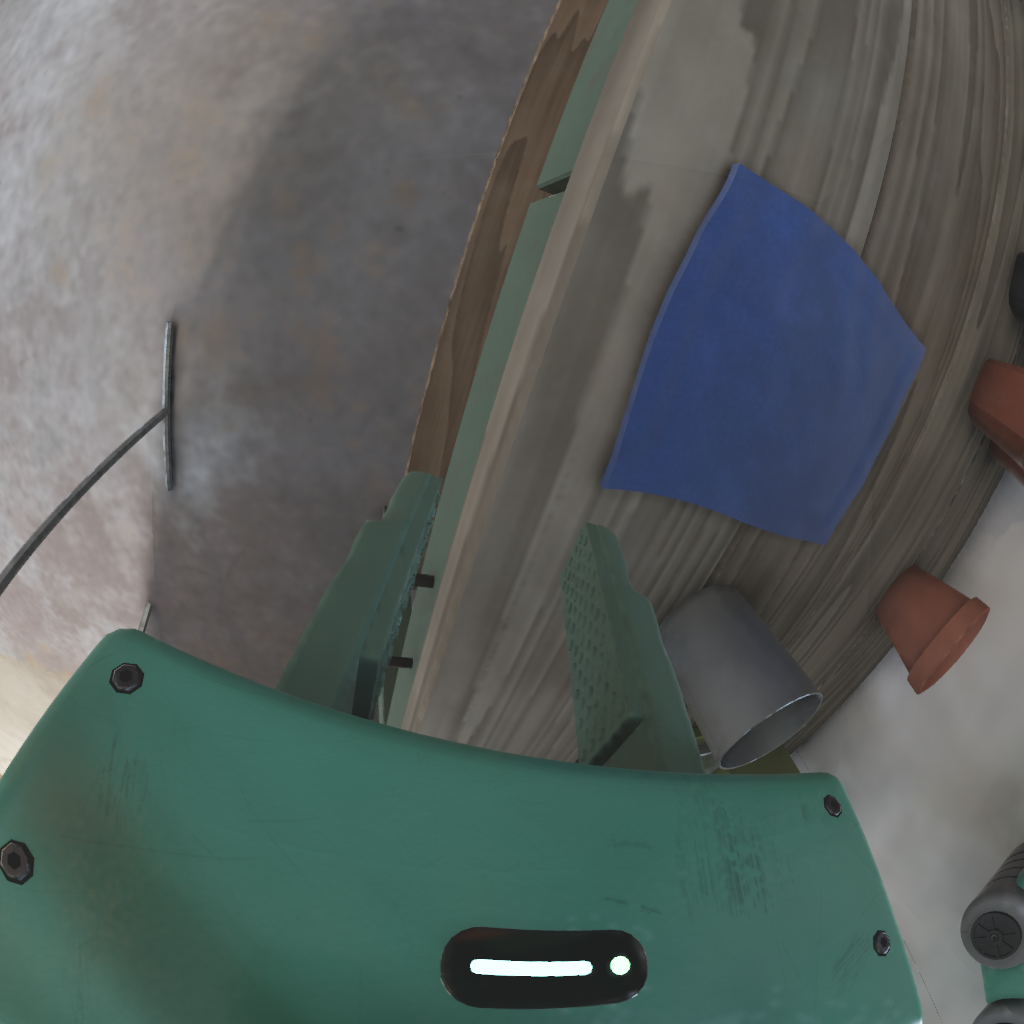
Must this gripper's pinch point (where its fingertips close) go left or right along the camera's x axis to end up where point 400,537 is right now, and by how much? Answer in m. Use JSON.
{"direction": "left", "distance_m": 0.022}

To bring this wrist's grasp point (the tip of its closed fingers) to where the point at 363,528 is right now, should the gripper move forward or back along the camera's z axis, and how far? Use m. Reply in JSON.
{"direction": "back", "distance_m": 0.052}

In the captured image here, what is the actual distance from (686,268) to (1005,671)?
0.611 metres

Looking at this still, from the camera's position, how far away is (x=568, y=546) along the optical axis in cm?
22.4

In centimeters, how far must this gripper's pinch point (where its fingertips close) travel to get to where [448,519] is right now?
18.7

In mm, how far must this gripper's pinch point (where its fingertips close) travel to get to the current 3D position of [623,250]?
110

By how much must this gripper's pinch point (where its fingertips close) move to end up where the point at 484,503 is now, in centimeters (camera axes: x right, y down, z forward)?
(-1.0, -0.4, 5.8)

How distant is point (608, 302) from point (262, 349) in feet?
3.185

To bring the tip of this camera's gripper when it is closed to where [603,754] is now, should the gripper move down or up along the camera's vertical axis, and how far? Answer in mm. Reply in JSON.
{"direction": "down", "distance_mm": 47}

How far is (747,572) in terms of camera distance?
0.889 feet

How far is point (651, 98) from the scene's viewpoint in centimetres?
11.8

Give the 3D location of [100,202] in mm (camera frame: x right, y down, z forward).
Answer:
(-936, -704, 561)

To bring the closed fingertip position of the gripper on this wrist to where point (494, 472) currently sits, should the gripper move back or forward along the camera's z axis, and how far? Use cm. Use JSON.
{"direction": "forward", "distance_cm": 5.1}

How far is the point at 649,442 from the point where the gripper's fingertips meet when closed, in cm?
8.7

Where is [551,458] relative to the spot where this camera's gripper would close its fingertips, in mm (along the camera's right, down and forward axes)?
(19, -23, 50)

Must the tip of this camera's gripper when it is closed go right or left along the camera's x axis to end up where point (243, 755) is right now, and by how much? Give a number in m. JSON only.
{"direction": "left", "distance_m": 0.024}

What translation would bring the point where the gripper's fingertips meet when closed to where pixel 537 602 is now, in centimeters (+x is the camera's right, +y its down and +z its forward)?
(1.6, 4.8, 9.5)

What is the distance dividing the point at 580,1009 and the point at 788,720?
0.283 metres

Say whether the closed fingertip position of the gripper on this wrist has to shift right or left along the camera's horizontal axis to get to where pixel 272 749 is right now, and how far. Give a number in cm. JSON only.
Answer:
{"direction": "left", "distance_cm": 2.1}

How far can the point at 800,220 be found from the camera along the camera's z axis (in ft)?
0.483
